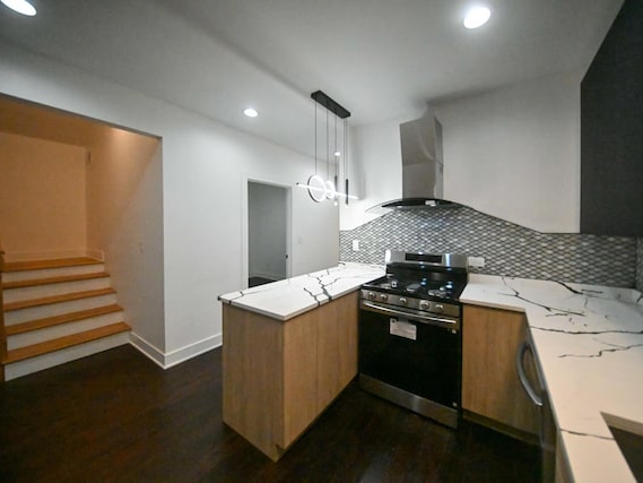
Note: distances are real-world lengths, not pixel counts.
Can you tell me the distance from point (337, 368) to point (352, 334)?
28cm

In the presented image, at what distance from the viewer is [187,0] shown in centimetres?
131

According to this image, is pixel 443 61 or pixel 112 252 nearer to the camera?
pixel 443 61

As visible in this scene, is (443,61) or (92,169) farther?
(92,169)

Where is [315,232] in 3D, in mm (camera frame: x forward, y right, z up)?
(4382, -89, 158)

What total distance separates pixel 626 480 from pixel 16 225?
5.99m

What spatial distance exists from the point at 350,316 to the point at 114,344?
2807 millimetres

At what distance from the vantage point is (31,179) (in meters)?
3.77

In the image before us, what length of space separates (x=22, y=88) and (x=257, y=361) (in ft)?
7.82

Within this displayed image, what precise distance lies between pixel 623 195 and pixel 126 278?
423 cm

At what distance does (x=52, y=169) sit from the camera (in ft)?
12.9

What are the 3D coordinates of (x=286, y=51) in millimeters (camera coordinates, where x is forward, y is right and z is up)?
(1683, -233, 1287)

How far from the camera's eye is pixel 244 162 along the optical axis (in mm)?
3160

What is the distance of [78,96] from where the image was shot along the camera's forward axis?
6.27ft

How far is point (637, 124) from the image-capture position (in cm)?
93

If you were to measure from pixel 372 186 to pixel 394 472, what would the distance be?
2.41 meters

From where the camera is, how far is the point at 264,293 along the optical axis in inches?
69.8

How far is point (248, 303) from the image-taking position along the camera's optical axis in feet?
5.00

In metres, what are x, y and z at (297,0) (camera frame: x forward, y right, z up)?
(1.29, -0.12, 1.25)

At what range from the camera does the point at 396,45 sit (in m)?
1.60

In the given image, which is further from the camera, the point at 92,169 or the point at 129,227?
the point at 92,169

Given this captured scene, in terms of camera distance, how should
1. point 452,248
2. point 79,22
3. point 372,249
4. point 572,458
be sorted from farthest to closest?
point 372,249
point 452,248
point 79,22
point 572,458

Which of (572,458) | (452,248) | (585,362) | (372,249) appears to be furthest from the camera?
(372,249)
